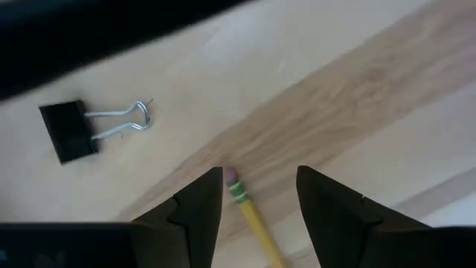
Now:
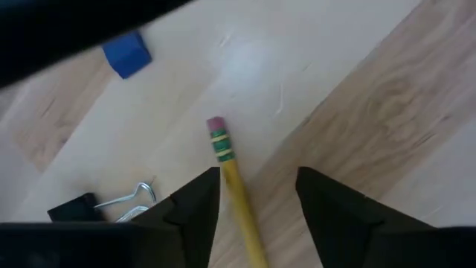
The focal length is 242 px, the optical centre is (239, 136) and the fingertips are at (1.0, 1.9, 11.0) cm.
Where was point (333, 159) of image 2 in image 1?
[311, 119]
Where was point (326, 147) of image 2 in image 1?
[308, 108]
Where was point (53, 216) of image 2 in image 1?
[45, 115]
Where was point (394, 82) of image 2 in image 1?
[373, 71]
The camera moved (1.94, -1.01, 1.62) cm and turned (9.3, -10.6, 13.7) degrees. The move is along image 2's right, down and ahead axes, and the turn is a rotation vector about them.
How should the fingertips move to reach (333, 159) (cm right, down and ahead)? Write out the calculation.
In image 1: (311, 119)
Lens distortion: small
Corrected for the turn = (311, 119) rotated by (-9.3, 10.6, -13.7) degrees = (361, 135)
Shift in x = 361 - 333 = 28 px
Pixels from centre = 361 - 239 = 122 px
Depth = (focal length · move right - pixels from centre · move ahead) / shift = (242 · 1.94 - 122 · 1.62) / 28 = (469.48 - 197.64) / 28 = 271.84 / 28 = 9.7 cm
Right of the camera = (x - centre x) · depth / focal length = (333 - 239) · 9.7 / 242 = 3.8 cm
Down from the camera = (y - centre y) · depth / focal length = (159 - 136) · 9.7 / 242 = 0.9 cm
From the fingertips = (right, down, depth) - fingertips = (3.8, 0.9, 9.7) - (1.0, 1.9, 11.0) = (2.8, -1.0, -1.3) cm
Between the fingers? maybe
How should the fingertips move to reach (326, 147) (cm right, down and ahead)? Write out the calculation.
In image 1: (308, 108)
Lens distortion: small
Corrected for the turn = (308, 108) rotated by (-9.3, 10.6, -13.7) degrees = (354, 125)
Shift in x = 354 - 326 = 28 px
Pixels from centre = 354 - 239 = 115 px
Depth = (focal length · move right - pixels from centre · move ahead) / shift = (242 · 1.94 - 115 · 1.62) / 28 = (469.48 - 186.3) / 28 = 283.18 / 28 = 10.1 cm
Right of the camera = (x - centre x) · depth / focal length = (326 - 239) · 10.1 / 242 = 3.6 cm
Down from the camera = (y - centre y) · depth / focal length = (147 - 136) · 10.1 / 242 = 0.5 cm
From the fingertips = (right, down, depth) - fingertips = (3.6, 0.5, 10.1) - (1.0, 1.9, 11.0) = (2.6, -1.4, -0.9) cm
Between the fingers? maybe
